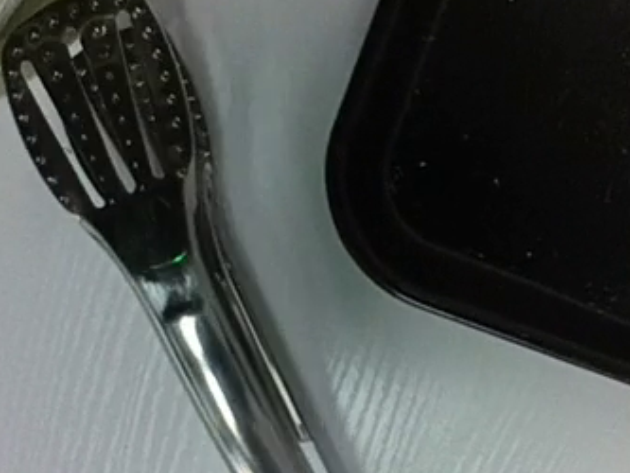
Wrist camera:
<question>How far back from the lens is the spot at (144, 182)?</question>
<answer>I'd estimate 181 millimeters.</answer>
<question>How far back from the lens is the spot at (182, 441)?</question>
<answer>I'd estimate 212 millimeters.</answer>
<question>How far back from the lens is the spot at (504, 114)?</question>
<answer>I'd estimate 190 millimeters.</answer>
